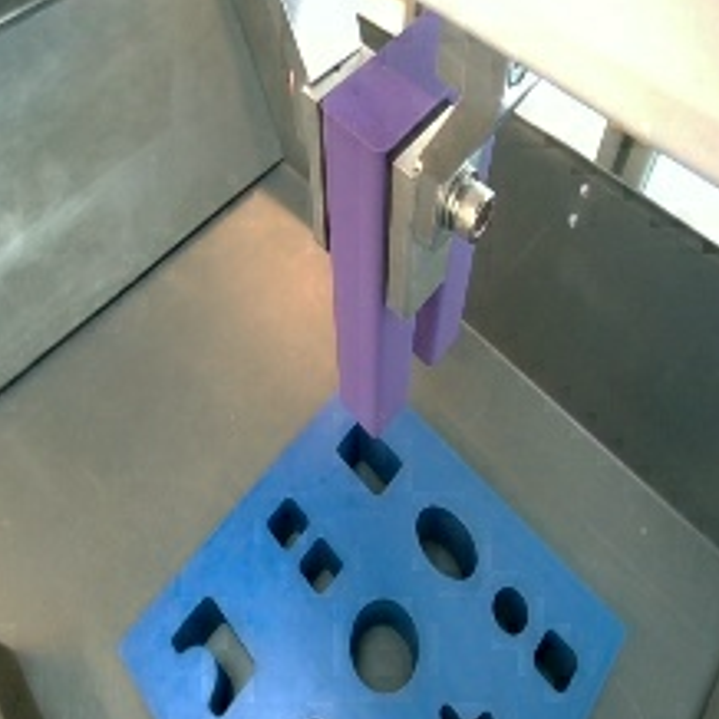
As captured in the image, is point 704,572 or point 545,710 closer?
point 545,710

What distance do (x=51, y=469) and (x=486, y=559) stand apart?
1.170 feet

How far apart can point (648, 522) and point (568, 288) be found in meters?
0.152

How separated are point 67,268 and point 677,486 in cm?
54.9

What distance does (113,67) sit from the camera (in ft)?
1.620

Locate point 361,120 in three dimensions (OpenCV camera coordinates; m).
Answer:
(0.000, -0.041, 0.117)

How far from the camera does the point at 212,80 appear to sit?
1.806 feet

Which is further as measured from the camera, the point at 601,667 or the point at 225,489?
the point at 225,489

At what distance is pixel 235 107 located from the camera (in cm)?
56.8

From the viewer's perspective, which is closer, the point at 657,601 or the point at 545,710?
the point at 545,710

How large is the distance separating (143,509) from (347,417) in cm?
17.7

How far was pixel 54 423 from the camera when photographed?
44.8 cm

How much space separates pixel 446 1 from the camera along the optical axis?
0.077 meters

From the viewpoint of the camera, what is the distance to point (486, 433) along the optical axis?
0.442 meters

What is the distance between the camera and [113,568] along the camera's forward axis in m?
0.391

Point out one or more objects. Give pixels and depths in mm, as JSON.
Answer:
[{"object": "peg", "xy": [377, 252], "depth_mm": 134}]

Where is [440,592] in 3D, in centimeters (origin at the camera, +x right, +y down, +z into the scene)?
(5.2, 11.3, 33.4)

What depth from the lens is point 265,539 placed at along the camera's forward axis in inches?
13.77
